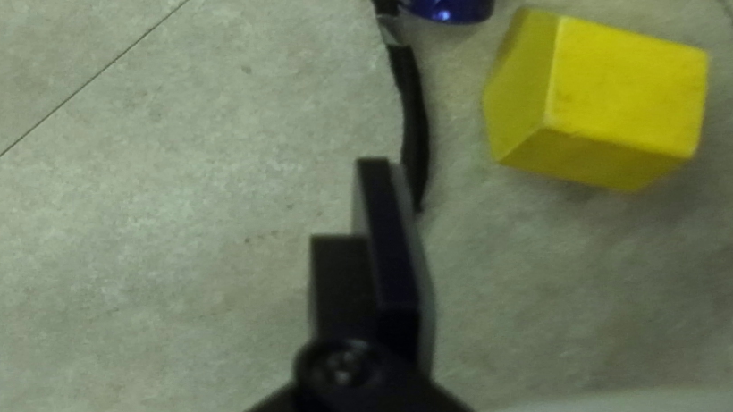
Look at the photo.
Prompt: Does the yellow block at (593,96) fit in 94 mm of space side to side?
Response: Yes.

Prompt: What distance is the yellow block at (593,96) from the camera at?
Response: 8.8 in.

